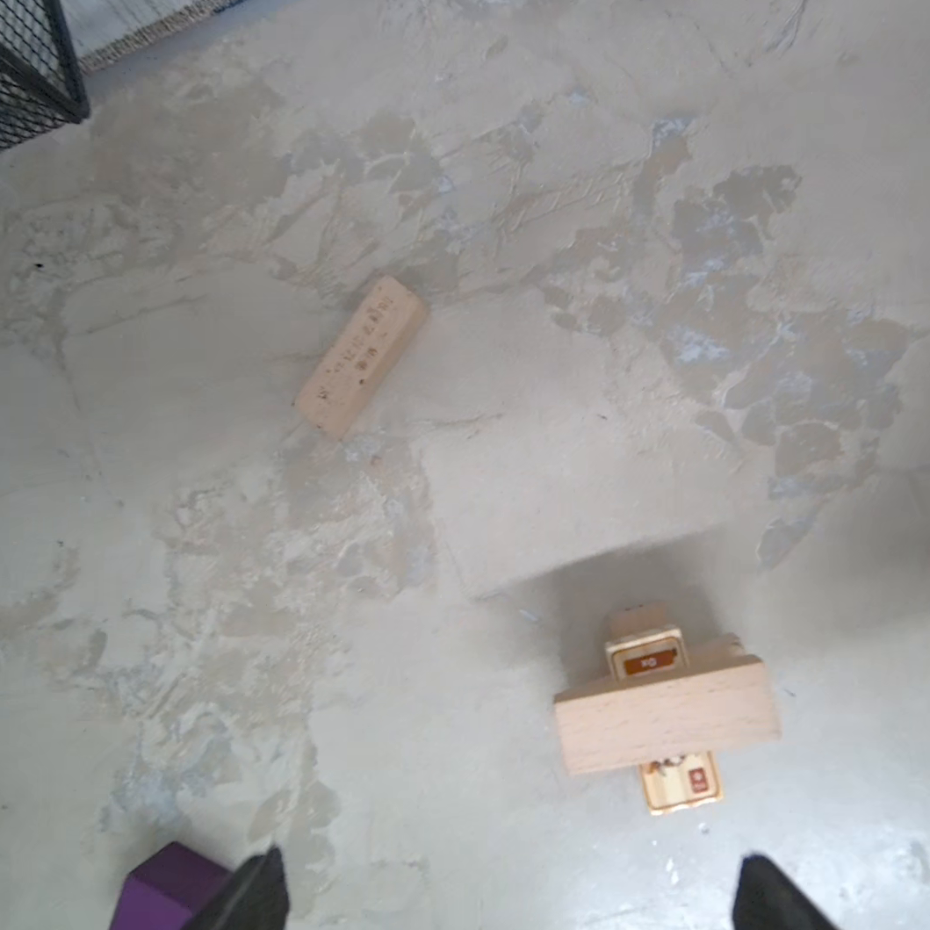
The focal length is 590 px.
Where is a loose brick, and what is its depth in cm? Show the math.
Pixel: (362, 366)
Edge pixels: (314, 425), (408, 289)
Size in pixels = sqrt((408 - 314)^2 + (425 - 289)^2) = 165 px
Physical size: about 7.5 cm
Distance = focal length * physical size / size in pixels = 590 * 7.5 / 165 = 26.8 cm
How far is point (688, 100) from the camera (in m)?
0.284
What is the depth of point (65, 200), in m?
0.327
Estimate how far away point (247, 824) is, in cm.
28.3
